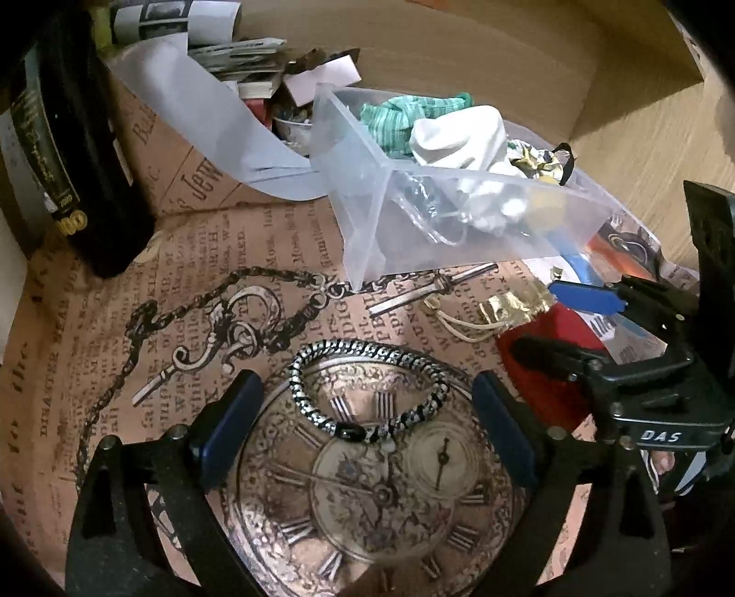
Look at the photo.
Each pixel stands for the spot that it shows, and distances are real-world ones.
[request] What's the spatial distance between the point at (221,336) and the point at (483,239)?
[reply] 160 mm
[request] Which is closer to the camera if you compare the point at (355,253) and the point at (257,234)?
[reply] The point at (355,253)
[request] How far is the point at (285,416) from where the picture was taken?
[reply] 108 mm
